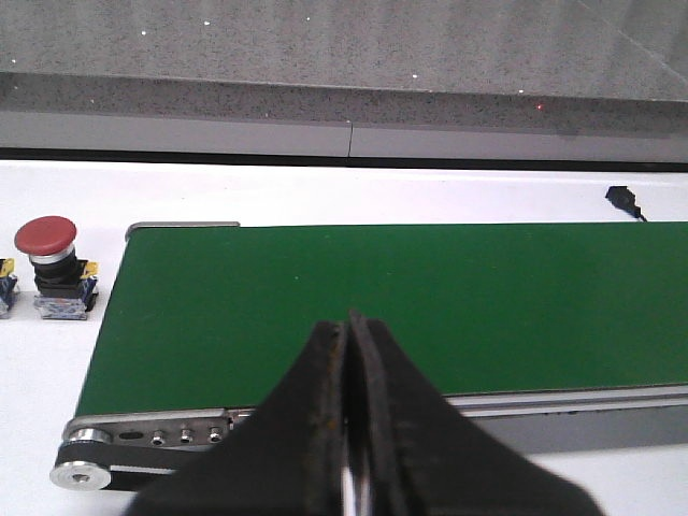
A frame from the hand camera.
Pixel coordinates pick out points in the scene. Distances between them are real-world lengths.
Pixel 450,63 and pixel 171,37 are 12.2 in apart.
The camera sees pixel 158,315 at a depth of 12.8 in.
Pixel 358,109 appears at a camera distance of 21.5 in.
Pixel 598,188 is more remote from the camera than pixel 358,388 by 19.5 in.
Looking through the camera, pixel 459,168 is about 24.0 in away.
